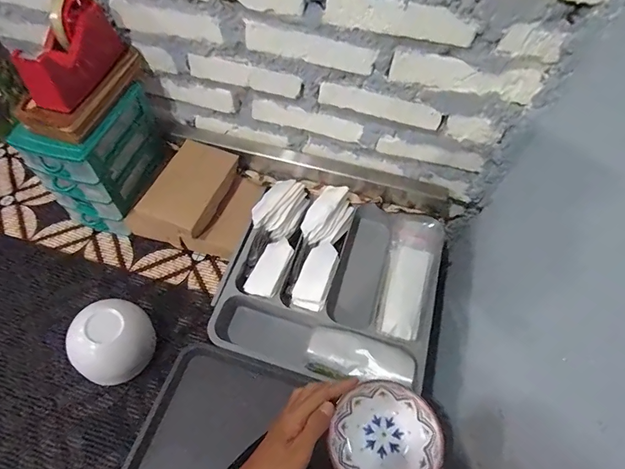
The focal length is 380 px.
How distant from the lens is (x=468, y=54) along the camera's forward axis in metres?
0.523

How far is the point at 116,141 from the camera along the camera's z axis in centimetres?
63.9

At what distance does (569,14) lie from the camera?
0.469m

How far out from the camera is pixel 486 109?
56.3 centimetres

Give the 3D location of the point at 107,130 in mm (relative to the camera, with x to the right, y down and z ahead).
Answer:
(-334, -167, 613)

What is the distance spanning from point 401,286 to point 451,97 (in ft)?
0.937

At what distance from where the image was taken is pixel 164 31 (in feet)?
2.050

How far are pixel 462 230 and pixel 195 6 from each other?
24.25 inches

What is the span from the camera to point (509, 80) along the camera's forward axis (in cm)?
53.3

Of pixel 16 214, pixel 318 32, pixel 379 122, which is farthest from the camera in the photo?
pixel 16 214

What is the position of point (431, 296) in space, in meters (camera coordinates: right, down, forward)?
(0.187, 0.099, 0.618)

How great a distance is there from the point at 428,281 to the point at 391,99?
0.945 feet

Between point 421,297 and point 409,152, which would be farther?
point 409,152

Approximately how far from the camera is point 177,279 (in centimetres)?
68.2

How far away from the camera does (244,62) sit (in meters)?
0.623

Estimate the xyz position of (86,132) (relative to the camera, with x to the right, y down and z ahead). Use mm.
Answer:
(-347, -155, 576)

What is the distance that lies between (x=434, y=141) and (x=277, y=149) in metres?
0.285

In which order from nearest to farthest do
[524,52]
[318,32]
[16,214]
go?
[524,52] < [318,32] < [16,214]

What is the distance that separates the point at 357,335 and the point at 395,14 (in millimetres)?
436

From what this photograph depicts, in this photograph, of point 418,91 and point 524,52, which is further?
point 418,91

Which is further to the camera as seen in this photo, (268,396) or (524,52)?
(268,396)

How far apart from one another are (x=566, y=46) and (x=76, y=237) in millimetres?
823

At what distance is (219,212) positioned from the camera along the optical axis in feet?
2.264
